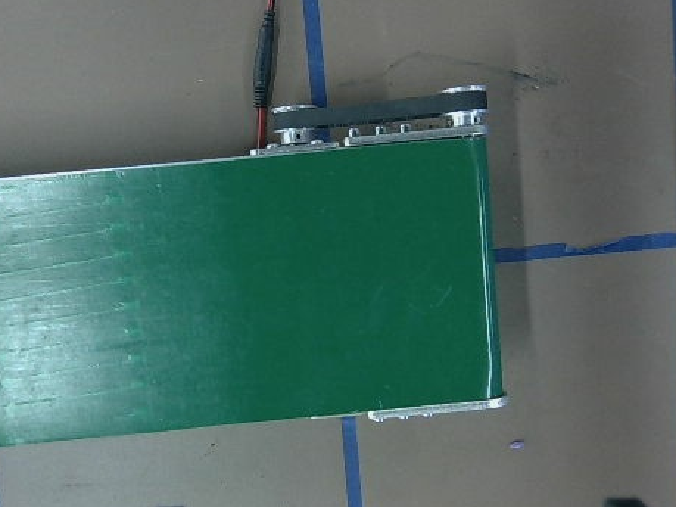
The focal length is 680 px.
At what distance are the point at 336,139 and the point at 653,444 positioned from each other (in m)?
0.30

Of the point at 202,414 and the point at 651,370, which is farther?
the point at 651,370

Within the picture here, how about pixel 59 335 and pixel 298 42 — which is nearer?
pixel 59 335

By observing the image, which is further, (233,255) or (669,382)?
(669,382)

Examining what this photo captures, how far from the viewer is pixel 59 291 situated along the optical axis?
1.263ft

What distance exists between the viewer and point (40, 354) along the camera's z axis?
1.269 ft

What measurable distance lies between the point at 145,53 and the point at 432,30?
0.600 ft

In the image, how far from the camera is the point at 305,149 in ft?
1.25

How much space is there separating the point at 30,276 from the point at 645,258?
15.19 inches

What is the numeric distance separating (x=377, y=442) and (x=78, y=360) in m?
0.20

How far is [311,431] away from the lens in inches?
18.08

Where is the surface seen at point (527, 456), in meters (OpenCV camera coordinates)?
(0.131, 0.139, 0.466)

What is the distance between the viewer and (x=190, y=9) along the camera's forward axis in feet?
1.41

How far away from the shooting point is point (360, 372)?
0.39 meters

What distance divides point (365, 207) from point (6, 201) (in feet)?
0.66

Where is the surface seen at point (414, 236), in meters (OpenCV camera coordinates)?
(0.043, -0.010, 0.386)

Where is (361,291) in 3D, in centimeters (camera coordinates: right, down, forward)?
(1.3, 2.1, 38.8)

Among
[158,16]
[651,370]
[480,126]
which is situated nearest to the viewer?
[480,126]

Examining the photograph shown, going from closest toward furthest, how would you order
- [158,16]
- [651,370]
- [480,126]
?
[480,126], [158,16], [651,370]

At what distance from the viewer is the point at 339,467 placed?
1.517 ft

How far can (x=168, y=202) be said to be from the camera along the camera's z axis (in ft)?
1.25

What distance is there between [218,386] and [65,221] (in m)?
0.13

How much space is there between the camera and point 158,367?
38.9 cm
